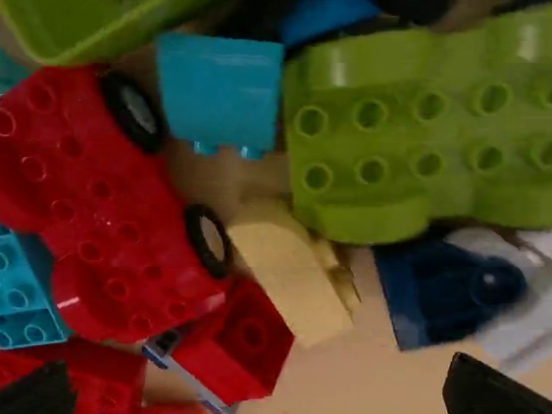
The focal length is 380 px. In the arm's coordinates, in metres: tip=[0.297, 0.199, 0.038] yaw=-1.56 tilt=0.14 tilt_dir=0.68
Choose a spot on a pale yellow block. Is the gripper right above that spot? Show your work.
Pale yellow block: pixel (289, 275)
Going straight down, the gripper lands at: (266, 312)
Gap right in the image ≈ 0.007 m
Gap up in the image ≈ 0.014 m
Image right, in the arm's axes = (cos(yaw), sin(yaw)) = (cos(-1.56), sin(-1.56)) = (0.011, -1.000)
Image up, in the arm's axes = (-sin(yaw), cos(yaw)) = (1.000, 0.011)
Move = gap right × image right + gap up × image up = 0.007 × (0.011, -1.000) + 0.014 × (1.000, 0.011) = (0.014, -0.007) m
Target = tip + move = (0.297, 0.199) + (0.014, -0.007) = (0.311, 0.192) m
Distance to move = √(0.014² + (-0.007)²) = 0.016 m
Lined up (within 0.02 m)? 0.016 < 0.02, so yes
